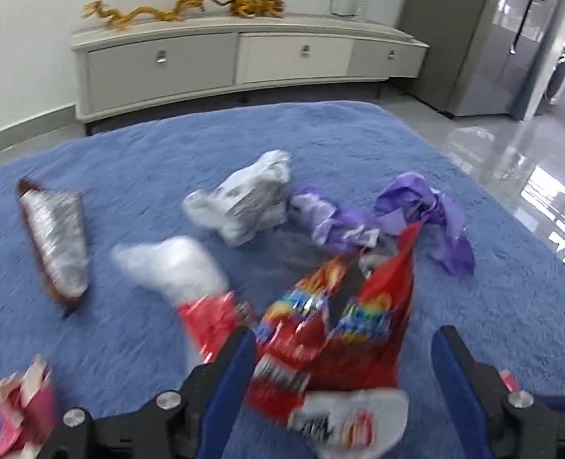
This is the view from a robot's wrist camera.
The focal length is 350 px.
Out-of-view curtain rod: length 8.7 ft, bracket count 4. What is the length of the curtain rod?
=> 8.7 ft
how far past the blue rug @ (490, 277) is the white TV cabinet @ (249, 58), depth-wise
I need it in cm. Round it. Leave out the unit.
=> 104
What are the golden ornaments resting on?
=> They are on top of the long low cabinet.
Find the depth of the silver wrapper @ (53, 244). I need it in cm. Round it. Leave out the unit.
=> 18
Does the red snack bag @ (339, 334) fall at a range of less than 6cm from the camera?
=> No
For this photo, is the white bag @ (242, 198) or the point at (447, 127) closer to the camera?
=> white bag @ (242, 198)
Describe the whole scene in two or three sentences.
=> Several crumpled wrappers and bags in red, purple, white and silver lie scattered on a blue, soft-looking surface. Dark gripper fingers reach in from the bottom edge. Behind, a long low cabinet with golden ornaments on top stands against a wall, with a shiny floor to the right.
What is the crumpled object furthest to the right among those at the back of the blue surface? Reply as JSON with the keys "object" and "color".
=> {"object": "crumpled wrapper or bag", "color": "purple"}
